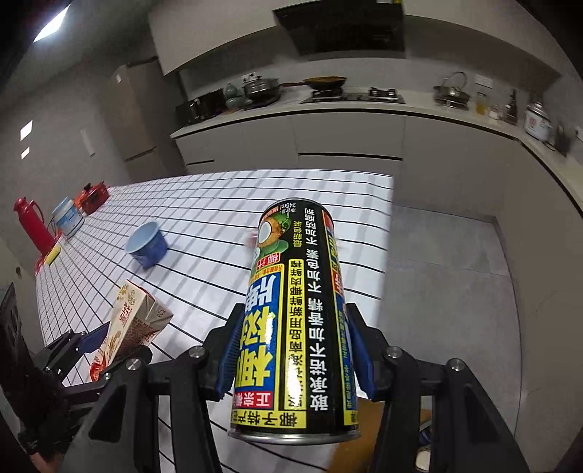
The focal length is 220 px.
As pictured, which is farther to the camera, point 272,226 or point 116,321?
point 116,321

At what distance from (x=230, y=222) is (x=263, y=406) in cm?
35.0

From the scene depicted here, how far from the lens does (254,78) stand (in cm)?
162.2

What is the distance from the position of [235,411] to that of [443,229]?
5.655 feet

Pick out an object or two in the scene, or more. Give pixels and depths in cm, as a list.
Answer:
- tall black-and-yellow beverage can [298,328]: 8.2 cm
- grey floor [455,273]: 112.1 cm

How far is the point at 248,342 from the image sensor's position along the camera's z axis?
8.4 cm

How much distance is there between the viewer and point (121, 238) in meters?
0.452

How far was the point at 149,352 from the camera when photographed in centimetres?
13.9

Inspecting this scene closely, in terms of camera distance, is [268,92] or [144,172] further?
[144,172]

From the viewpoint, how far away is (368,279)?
255 mm

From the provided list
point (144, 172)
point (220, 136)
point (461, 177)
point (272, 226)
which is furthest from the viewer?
point (144, 172)

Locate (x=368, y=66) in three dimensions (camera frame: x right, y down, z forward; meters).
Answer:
(0.599, -1.476, 1.257)

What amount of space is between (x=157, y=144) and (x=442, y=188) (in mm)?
2534

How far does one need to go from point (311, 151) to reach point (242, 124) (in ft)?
1.937

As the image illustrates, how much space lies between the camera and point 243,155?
1.733 m

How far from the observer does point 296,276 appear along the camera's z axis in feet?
0.320

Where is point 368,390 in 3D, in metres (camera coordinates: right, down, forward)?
(0.026, 0.048, 0.063)

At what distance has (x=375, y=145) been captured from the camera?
1.307m
